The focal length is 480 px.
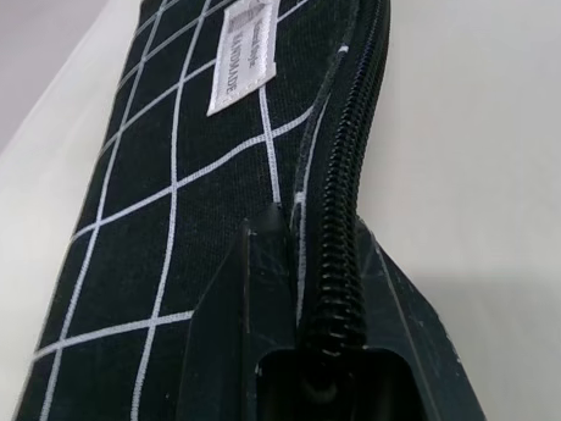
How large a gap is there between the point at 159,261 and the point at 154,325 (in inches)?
0.67

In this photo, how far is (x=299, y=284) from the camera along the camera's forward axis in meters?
0.073

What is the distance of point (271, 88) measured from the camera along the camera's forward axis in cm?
12.8

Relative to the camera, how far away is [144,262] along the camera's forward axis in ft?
0.421

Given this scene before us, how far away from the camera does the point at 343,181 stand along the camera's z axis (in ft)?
0.275

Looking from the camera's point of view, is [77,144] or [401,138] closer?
[401,138]

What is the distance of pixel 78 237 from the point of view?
15.4cm

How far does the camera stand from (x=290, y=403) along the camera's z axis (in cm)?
6.5

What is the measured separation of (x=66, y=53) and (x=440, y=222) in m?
0.256

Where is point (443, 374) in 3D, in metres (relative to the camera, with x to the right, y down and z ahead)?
(0.021, 0.021, 0.062)

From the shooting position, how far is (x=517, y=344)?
8.9 cm

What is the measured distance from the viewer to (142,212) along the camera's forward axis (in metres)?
0.139

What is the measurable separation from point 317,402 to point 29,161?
0.679ft

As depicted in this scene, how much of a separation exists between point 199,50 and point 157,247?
7.9 cm

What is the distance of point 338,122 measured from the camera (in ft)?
0.313

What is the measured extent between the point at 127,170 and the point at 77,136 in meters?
0.077

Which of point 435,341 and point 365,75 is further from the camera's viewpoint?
point 365,75

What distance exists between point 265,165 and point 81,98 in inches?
6.33

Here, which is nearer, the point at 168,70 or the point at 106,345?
the point at 106,345

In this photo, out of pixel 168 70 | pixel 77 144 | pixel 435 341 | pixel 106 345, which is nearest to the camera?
pixel 435 341

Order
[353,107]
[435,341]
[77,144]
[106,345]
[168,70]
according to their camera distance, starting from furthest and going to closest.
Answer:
[77,144]
[168,70]
[106,345]
[353,107]
[435,341]

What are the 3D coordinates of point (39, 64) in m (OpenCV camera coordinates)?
(-0.152, -0.092, 0.292)

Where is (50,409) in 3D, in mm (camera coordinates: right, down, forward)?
(-59, 51, 121)
